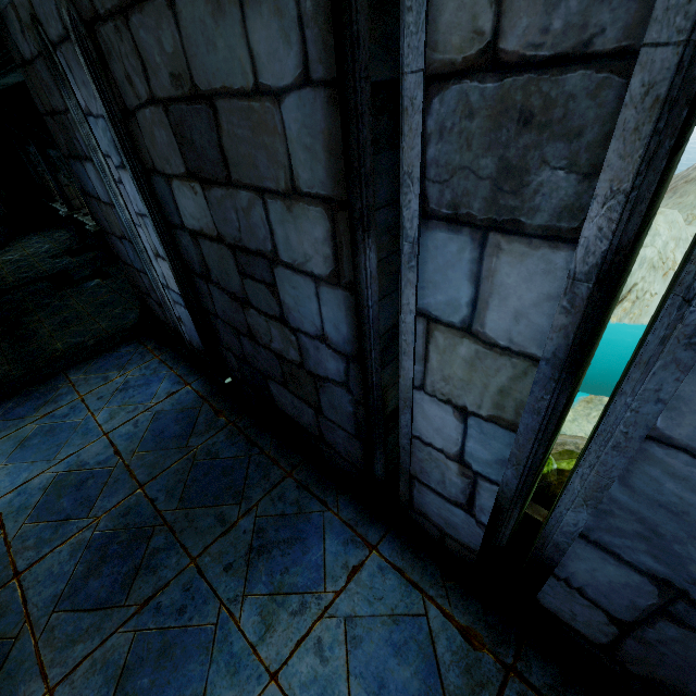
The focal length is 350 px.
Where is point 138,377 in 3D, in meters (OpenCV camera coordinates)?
(-2.96, 0.42, 4.93)

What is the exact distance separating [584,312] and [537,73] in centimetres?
72

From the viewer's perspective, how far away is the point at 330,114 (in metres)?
1.46

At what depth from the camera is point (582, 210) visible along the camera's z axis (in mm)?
1027

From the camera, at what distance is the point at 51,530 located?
3.25 m

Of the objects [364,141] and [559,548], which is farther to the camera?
[559,548]

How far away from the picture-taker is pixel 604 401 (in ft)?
58.6

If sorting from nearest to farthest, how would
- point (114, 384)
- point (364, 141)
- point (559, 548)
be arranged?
1. point (364, 141)
2. point (559, 548)
3. point (114, 384)

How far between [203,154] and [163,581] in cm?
324

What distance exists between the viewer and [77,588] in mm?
2830

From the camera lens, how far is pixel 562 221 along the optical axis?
108cm

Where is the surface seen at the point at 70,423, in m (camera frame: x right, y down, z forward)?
(-3.46, 0.94, 4.33)

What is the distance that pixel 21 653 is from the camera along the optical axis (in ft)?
8.28

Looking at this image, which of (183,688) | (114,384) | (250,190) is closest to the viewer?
(250,190)

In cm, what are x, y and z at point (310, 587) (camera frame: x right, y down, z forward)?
(-29, 185, 269)

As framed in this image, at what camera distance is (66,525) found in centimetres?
327

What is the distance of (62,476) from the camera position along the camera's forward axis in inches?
146

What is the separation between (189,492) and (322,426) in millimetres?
1525

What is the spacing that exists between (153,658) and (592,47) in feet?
12.6

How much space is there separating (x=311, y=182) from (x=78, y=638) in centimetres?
357

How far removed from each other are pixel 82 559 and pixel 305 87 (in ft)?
12.9

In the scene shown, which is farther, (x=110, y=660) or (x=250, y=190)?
(x=110, y=660)

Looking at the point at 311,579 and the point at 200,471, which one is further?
the point at 200,471
